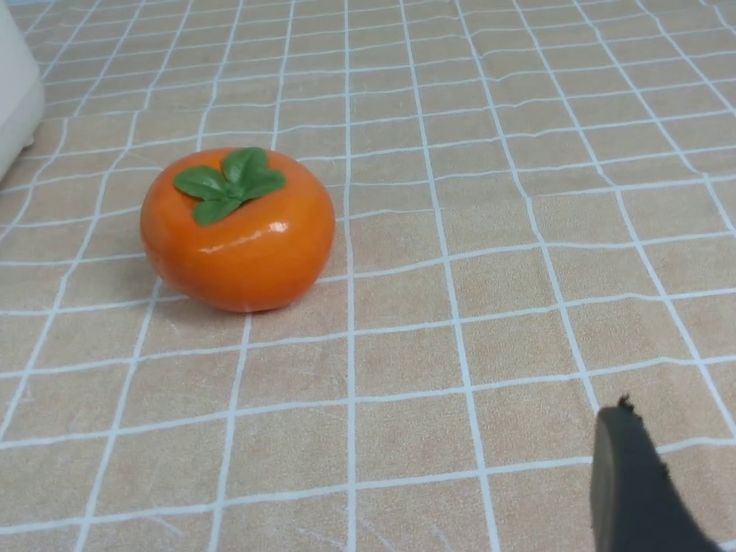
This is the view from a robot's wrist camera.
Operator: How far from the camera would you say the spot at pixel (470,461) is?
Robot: Estimated at 10.0 inches.
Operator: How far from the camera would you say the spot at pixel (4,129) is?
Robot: Estimated at 16.7 inches.
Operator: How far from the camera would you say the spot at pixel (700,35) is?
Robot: Estimated at 19.4 inches.
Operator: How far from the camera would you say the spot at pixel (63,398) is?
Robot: Estimated at 12.2 inches.
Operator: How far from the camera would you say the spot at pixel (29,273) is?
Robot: Estimated at 14.9 inches.
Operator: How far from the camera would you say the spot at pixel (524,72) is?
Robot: Estimated at 19.0 inches.
